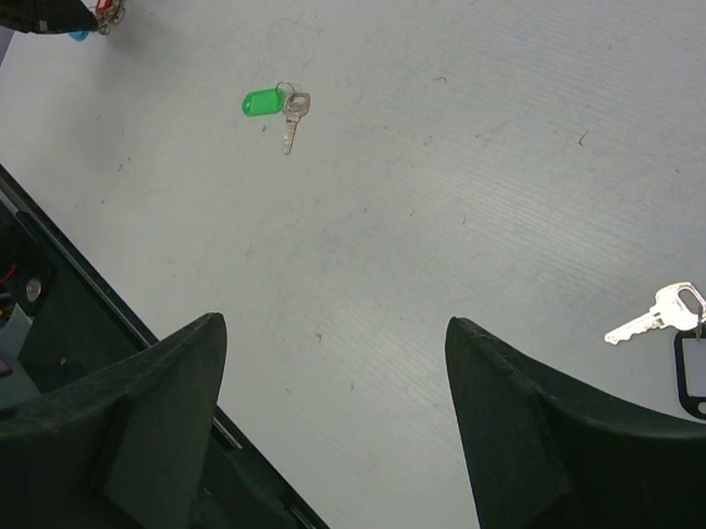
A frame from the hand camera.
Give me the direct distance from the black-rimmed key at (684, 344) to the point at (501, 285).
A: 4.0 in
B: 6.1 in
A
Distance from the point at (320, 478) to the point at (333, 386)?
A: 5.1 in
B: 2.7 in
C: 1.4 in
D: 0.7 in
B
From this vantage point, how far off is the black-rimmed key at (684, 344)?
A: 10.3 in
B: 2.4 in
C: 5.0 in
A
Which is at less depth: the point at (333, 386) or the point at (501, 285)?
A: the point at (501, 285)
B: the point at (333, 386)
A
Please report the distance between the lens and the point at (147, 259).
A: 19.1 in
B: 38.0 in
A
